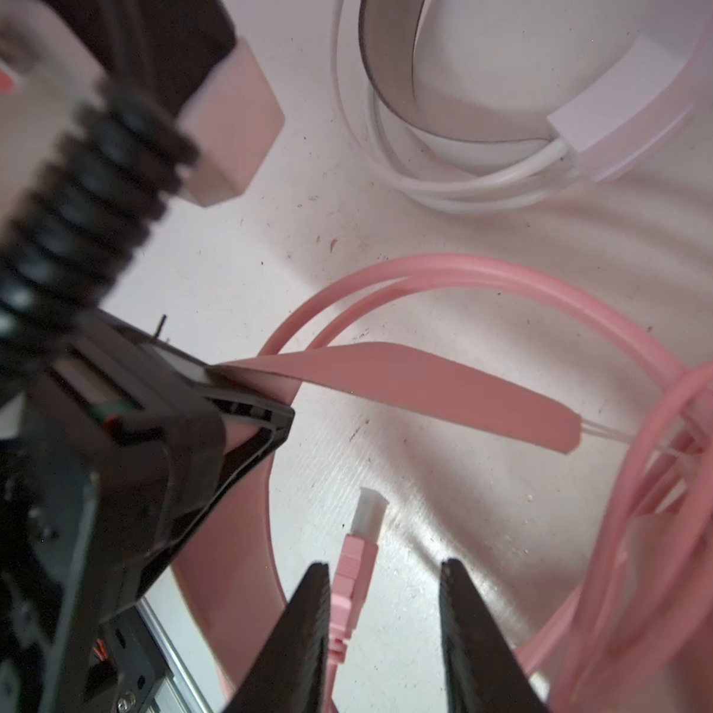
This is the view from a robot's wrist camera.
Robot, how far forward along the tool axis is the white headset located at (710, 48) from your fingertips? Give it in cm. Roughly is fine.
I'd say 8 centimeters.
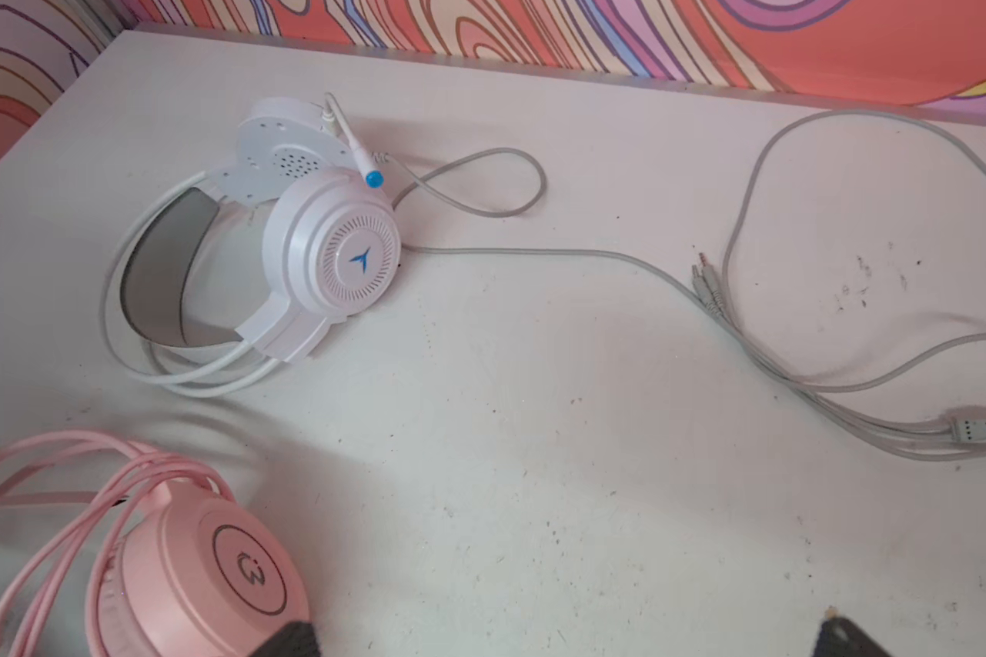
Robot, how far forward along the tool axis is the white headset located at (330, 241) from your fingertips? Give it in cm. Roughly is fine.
I'd say 26 centimeters.
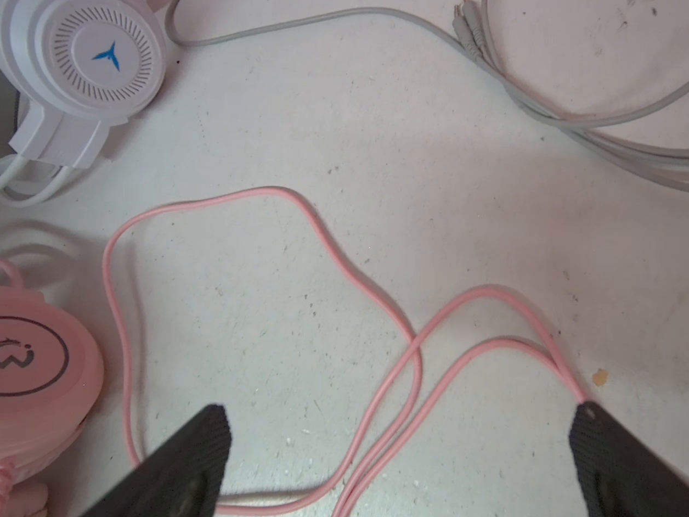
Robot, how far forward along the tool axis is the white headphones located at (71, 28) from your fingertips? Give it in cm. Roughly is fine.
I'd say 20 centimeters.
